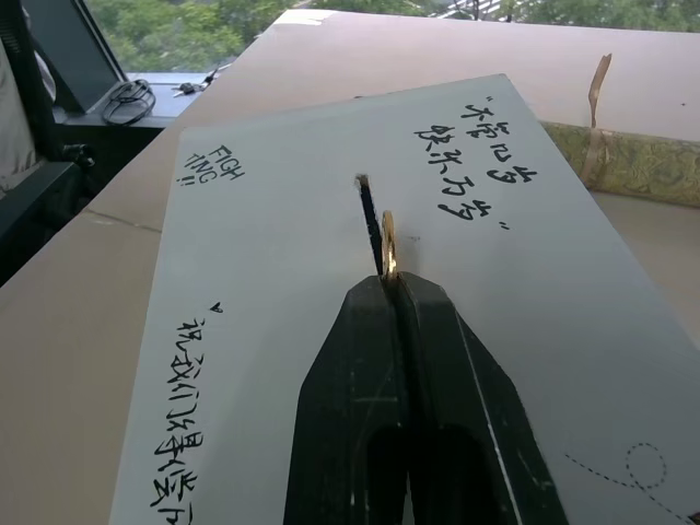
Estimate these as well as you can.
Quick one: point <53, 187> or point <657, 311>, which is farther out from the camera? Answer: point <53, 187>
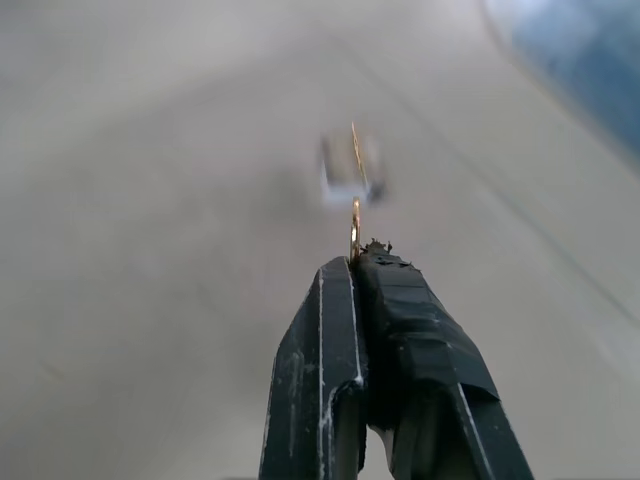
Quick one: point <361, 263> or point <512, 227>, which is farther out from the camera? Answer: point <512, 227>
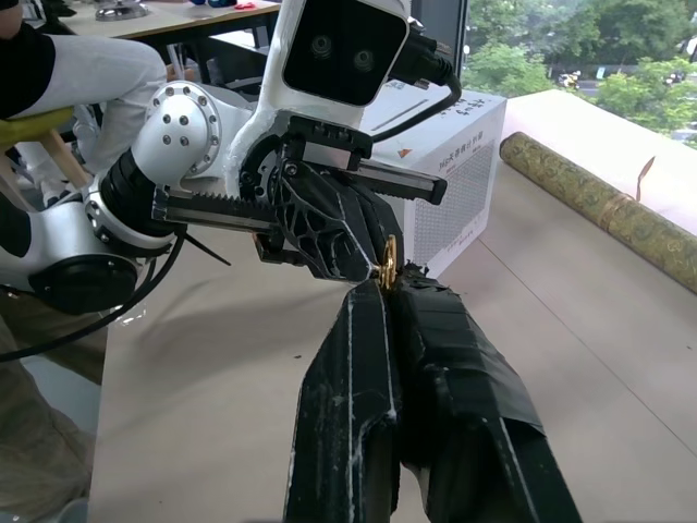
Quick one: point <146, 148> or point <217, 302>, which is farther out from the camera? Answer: point <217, 302>
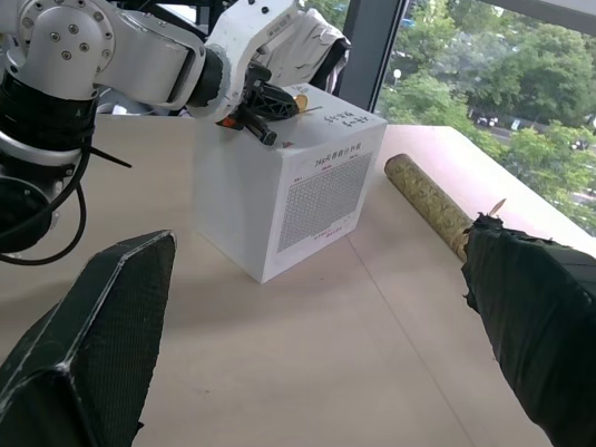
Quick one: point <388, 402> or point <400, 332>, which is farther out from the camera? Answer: point <400, 332>
